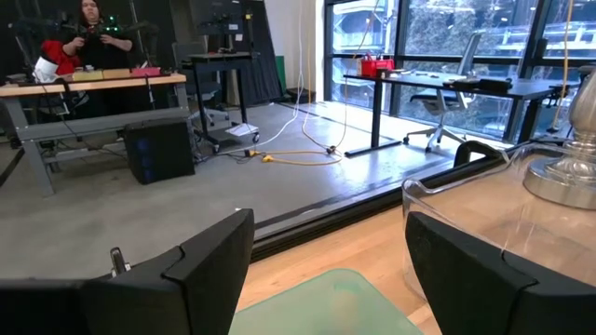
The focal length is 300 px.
side-to-side offset of the green tray located at x=333, y=305 from fingertips
Use cm.
Answer:
Right 1.4 centimeters
What is the distance between the camera and the green tray located at x=333, y=305, in cm?
Answer:
22.1 centimeters
Along the gripper's own up/down axis, how far is the green tray located at x=333, y=305 from the gripper's pointing line, in cm?
Answer:
Down 11.3 centimeters
